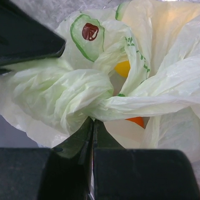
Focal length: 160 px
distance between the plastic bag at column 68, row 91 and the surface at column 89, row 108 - 0.02 metres.
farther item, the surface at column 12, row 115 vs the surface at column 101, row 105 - The surface at column 12, row 115.
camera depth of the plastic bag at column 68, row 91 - 0.13 metres.
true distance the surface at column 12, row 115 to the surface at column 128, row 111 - 0.11 metres.
